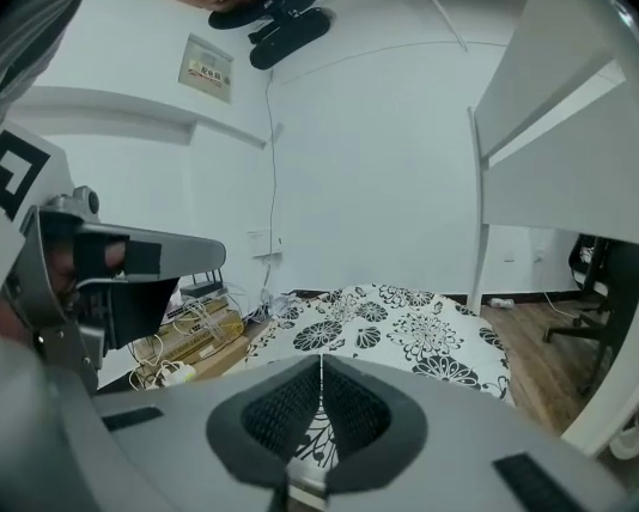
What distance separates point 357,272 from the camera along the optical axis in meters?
1.357

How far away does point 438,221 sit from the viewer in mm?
1052

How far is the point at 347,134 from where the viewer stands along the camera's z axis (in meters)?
1.188

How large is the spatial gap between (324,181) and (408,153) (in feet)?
2.041

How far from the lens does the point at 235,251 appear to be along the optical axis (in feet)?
3.772

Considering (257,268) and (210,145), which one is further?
(257,268)

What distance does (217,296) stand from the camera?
2.798 ft

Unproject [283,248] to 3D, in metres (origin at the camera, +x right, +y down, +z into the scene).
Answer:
(-0.309, -0.067, 1.519)

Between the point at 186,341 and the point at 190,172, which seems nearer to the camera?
the point at 186,341

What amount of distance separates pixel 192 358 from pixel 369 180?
1473 millimetres

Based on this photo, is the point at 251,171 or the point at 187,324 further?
the point at 251,171

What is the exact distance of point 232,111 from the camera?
3.349ft

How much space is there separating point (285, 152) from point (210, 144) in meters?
0.631

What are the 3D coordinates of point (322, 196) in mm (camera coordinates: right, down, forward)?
(22, -455, 1361)

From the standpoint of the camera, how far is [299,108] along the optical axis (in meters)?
1.289

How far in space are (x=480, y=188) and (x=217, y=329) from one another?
3.727ft

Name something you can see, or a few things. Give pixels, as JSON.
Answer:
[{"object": "cushion", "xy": [407, 323]}]

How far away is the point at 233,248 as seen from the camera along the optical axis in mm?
1143
